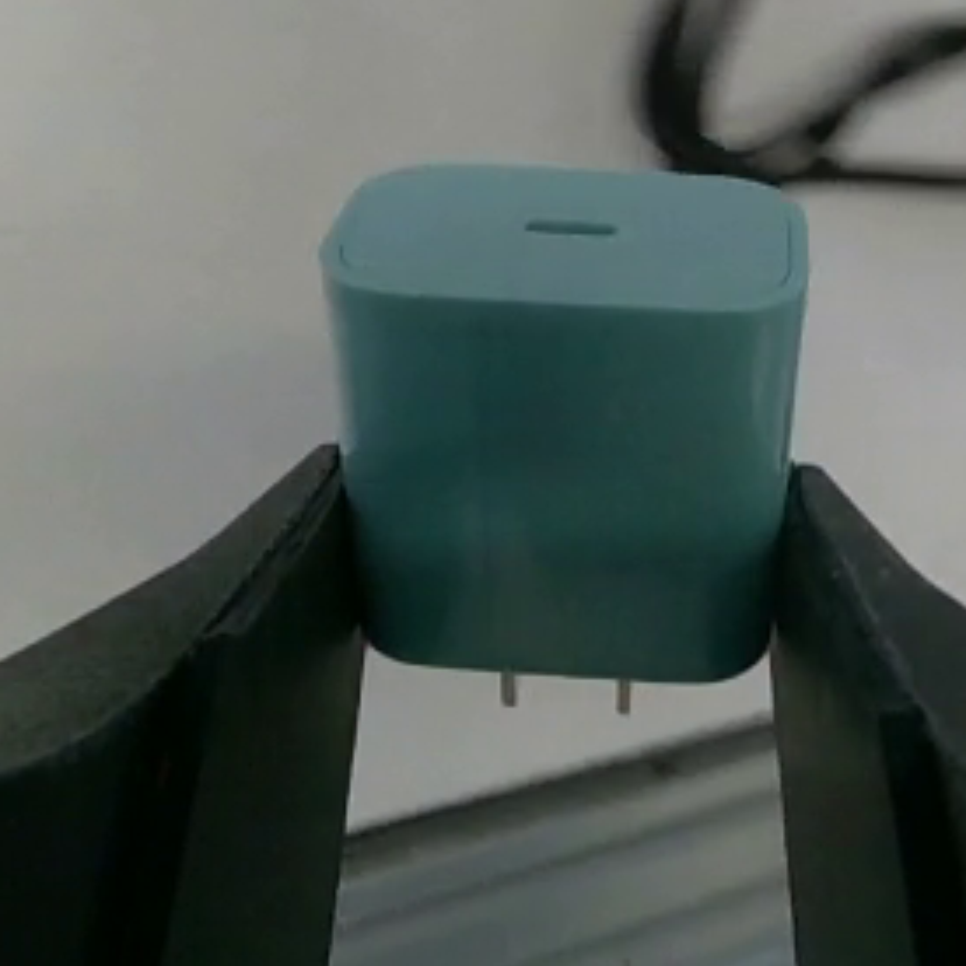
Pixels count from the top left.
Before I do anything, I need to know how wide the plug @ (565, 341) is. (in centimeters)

Best guess: 4.0 cm.

